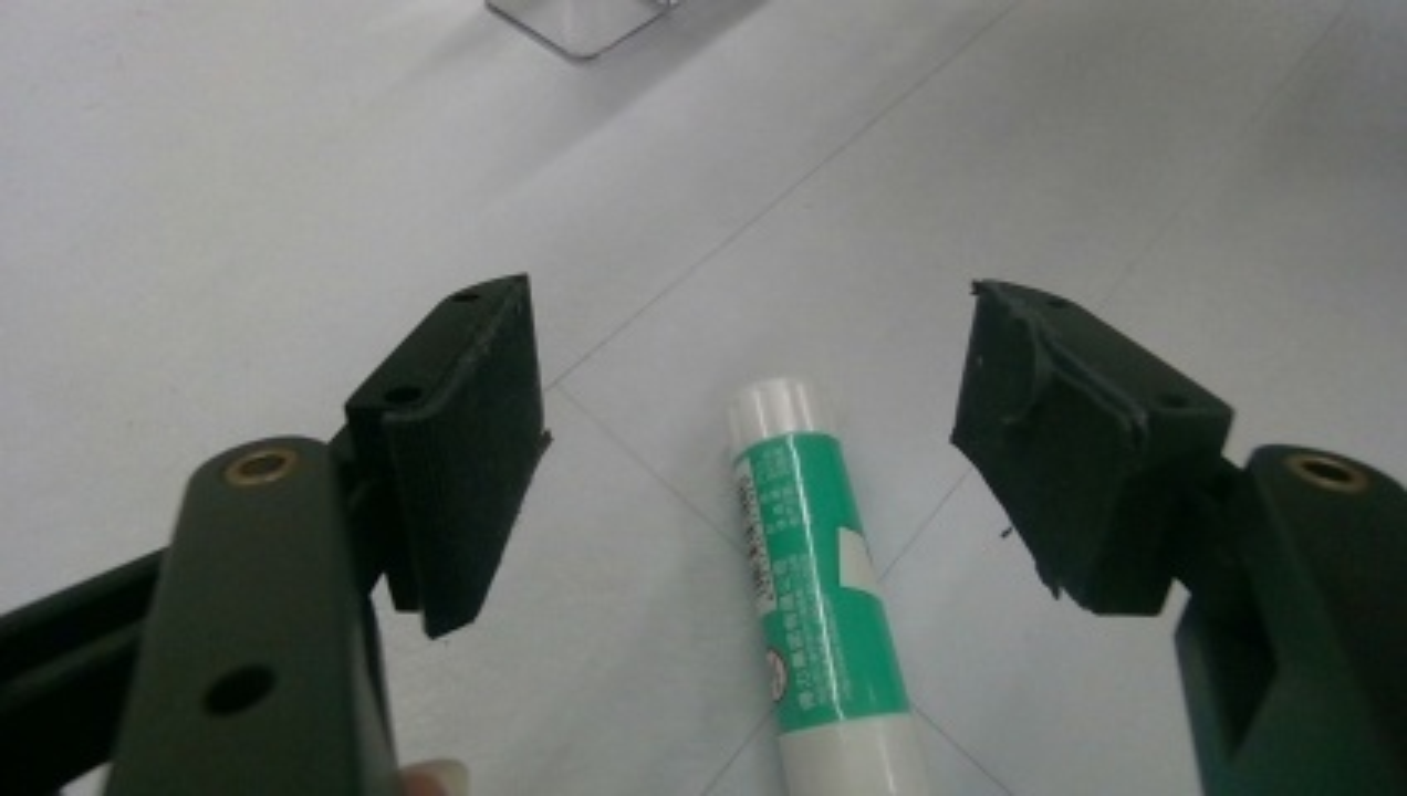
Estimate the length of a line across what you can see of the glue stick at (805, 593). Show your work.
Actual size: about 2.3 cm
Edges: (759, 601), (873, 583)
Apparent size = sqrt((873 - 759)^2 + (601 - 583)^2) = 115 px
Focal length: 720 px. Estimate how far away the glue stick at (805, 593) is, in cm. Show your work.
Distance from the camera = focal length * actual size / apparent size = 720 * 2.3 / 115 = 14.4 cm
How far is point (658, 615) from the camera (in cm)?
15.9
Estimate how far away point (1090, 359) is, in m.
0.084
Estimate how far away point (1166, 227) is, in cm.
21.6
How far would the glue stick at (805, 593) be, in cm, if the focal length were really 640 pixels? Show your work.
Distance from the camera = focal length * actual size / apparent size = 640 * 2.3 / 115 = 12.8 cm
